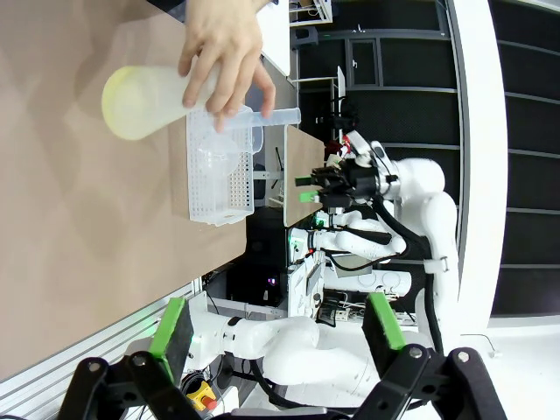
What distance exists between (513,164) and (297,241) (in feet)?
13.664

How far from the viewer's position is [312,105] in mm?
4945

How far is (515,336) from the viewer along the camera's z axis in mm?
3900

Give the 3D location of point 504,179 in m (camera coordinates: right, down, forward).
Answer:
(3.465, -0.558, 3.969)

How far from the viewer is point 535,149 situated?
3754mm

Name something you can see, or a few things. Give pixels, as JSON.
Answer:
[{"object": "flask", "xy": [144, 102]}]

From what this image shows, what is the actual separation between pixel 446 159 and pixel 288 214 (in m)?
3.867

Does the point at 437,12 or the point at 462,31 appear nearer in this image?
the point at 462,31

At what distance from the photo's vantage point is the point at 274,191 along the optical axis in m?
3.099

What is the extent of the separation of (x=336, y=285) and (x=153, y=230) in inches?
128.93

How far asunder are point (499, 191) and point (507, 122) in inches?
43.79

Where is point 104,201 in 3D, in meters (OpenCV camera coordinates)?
(-0.279, -0.023, 0.457)

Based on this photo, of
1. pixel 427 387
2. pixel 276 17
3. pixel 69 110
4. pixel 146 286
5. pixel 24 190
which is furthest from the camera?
pixel 276 17

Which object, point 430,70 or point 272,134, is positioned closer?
point 272,134

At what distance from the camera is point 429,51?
172.95 inches

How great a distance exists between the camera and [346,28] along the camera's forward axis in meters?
4.794

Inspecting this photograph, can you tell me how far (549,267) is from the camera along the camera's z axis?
387.2cm

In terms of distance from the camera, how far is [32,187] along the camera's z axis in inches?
12.84
